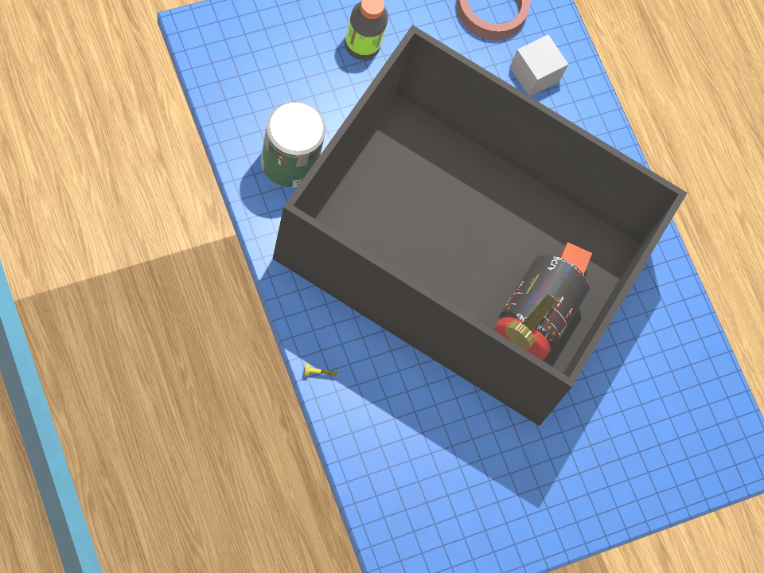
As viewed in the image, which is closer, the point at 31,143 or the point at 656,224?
the point at 656,224

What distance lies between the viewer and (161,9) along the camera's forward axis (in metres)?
3.073

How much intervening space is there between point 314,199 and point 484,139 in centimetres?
25.4

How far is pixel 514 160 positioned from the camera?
88.18 inches

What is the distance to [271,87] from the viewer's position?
7.376 ft

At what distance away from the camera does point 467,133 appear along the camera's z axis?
2.249 meters

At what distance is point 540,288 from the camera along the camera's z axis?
6.932 ft

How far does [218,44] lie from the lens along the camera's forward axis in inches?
88.95

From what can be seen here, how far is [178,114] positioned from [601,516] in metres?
1.249

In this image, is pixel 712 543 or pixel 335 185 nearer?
pixel 335 185

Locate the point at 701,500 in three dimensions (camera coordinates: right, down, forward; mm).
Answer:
(402, 269, 2132)

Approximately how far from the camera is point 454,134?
88.90 inches

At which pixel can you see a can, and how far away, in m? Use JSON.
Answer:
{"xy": [292, 142], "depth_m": 2.103}

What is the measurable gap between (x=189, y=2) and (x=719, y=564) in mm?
1367

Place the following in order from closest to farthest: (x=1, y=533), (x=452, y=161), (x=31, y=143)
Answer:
(x=452, y=161)
(x=1, y=533)
(x=31, y=143)

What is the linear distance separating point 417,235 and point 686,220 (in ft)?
3.311

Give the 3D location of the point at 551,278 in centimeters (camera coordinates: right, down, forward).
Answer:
(21.2, -1.0, 211.8)

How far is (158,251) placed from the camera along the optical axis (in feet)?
9.554
